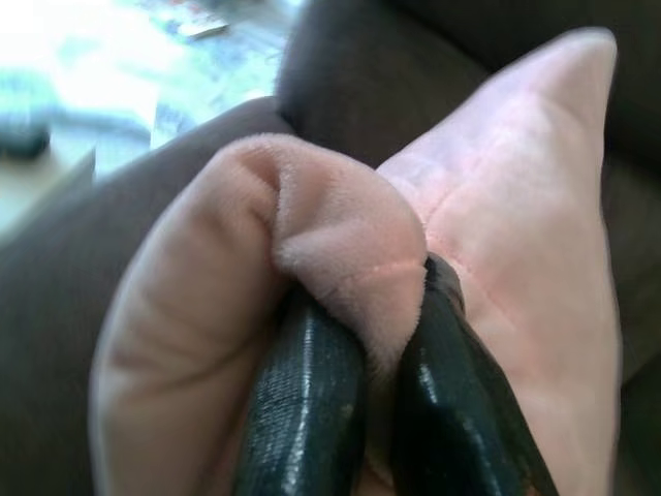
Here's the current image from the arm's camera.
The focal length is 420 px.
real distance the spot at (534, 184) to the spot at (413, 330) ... 0.11 metres
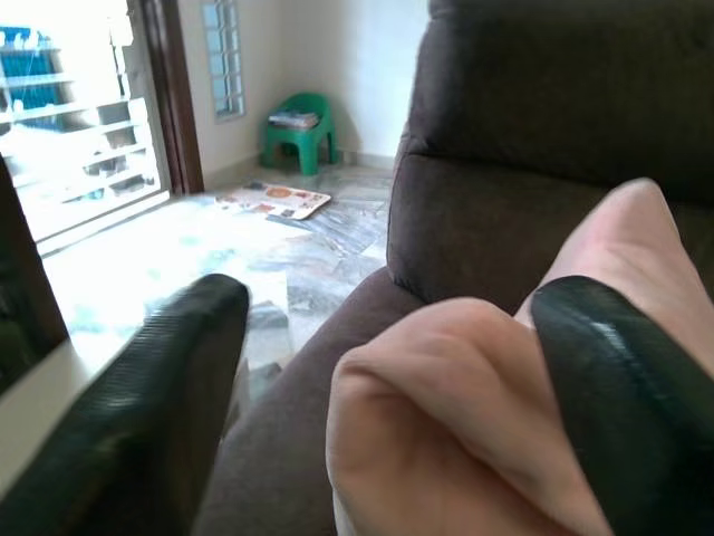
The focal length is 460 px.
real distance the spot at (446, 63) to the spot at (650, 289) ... 0.38 metres
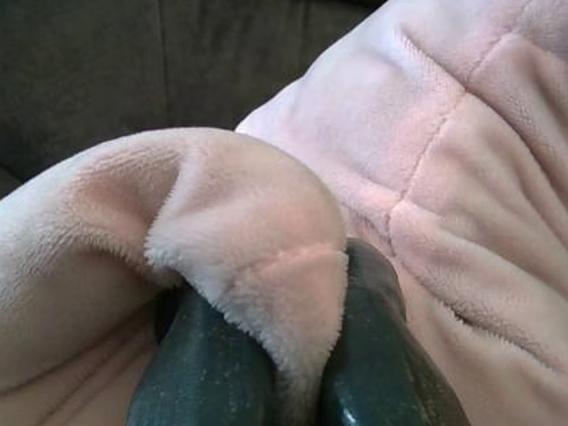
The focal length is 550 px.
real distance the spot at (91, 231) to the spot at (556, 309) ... 0.09 metres
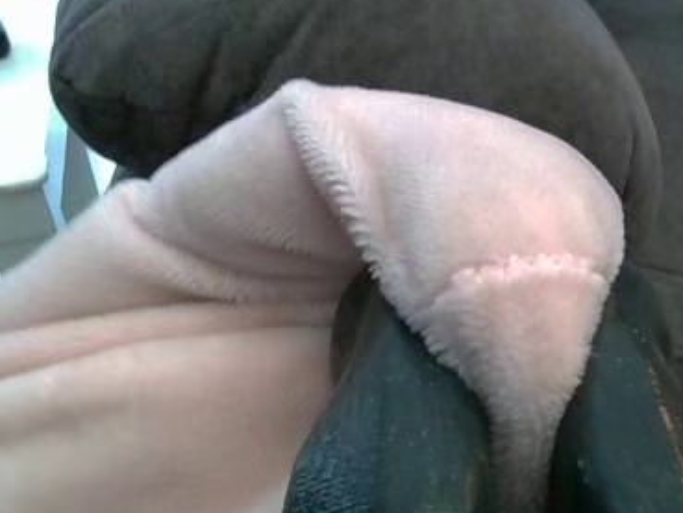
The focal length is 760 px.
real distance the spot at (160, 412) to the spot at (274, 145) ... 0.04 metres
